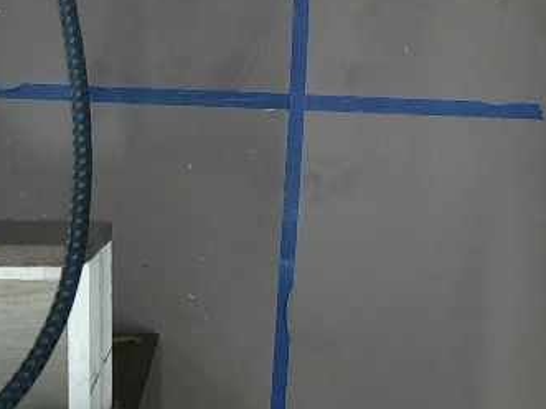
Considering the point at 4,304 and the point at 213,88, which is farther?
the point at 213,88

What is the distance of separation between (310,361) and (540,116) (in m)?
0.21

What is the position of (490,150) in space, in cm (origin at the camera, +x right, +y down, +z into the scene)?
(13.7, -3.4, 49.3)

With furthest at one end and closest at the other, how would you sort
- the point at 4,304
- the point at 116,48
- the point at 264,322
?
the point at 264,322 → the point at 116,48 → the point at 4,304

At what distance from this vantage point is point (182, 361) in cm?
50.1

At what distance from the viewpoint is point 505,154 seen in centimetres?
49.4

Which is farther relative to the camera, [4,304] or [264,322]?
[264,322]

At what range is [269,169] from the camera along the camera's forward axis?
48.7 centimetres

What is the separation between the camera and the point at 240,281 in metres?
0.50

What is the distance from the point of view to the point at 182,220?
0.49 meters

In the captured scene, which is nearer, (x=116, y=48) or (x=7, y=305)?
(x=7, y=305)

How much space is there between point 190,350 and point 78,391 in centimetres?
18.7

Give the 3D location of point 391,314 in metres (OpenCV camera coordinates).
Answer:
(0.077, 0.071, 0.505)

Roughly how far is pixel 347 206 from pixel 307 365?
10.8 cm

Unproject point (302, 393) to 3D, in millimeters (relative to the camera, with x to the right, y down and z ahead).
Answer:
(19, 125, 509)

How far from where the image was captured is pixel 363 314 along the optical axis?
0.50 meters

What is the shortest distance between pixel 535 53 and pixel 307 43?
141 millimetres

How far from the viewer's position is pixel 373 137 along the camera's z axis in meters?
0.49

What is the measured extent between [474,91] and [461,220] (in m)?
0.08

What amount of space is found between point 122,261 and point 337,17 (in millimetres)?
205

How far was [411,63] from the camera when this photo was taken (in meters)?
0.48

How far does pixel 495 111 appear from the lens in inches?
19.30

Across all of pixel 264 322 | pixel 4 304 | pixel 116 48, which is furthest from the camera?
pixel 264 322
